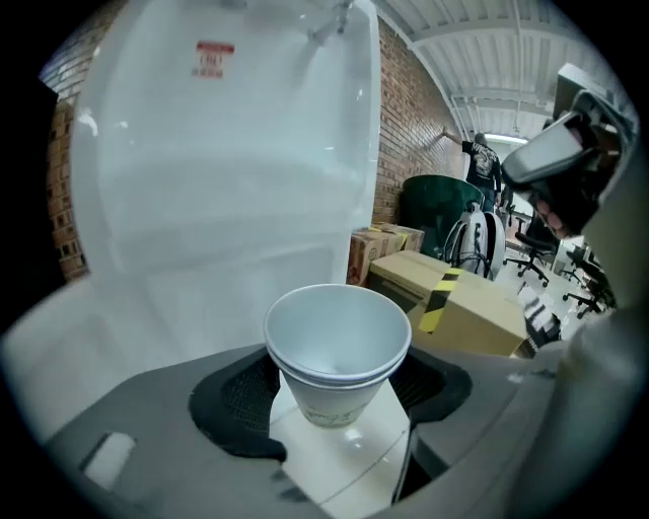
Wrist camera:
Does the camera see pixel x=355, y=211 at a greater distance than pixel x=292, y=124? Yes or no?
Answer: yes
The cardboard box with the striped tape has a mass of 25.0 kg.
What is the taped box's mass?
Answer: The taped box has a mass of 25.0 kg.
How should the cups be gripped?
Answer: Grip them gently around the sides so they don't get crushed.
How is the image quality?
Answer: It's a wide fisheye view with dark corners and slightly soft detail.
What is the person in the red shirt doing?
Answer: The shirt is black; they're reaching toward the brick wall.
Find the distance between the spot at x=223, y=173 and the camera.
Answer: About 3.7 inches.
